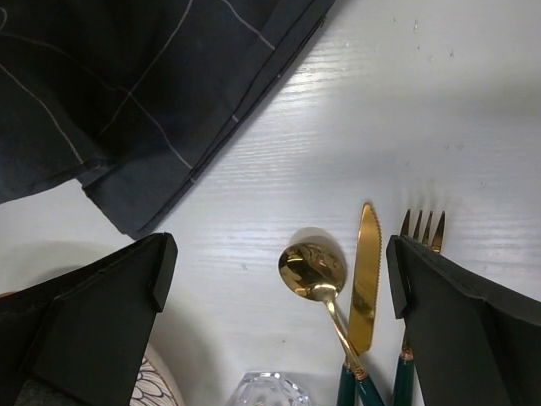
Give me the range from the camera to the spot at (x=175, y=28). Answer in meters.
Estimated at 0.217 meters.
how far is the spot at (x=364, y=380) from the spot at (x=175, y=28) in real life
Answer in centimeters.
About 24.8 centimeters, straight-line.
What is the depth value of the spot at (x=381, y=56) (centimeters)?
Approximately 19.6 centimeters.
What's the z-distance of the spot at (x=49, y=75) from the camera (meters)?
Around 0.204 meters.
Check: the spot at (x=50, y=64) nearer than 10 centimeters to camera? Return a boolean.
false
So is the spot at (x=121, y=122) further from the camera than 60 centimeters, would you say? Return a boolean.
false
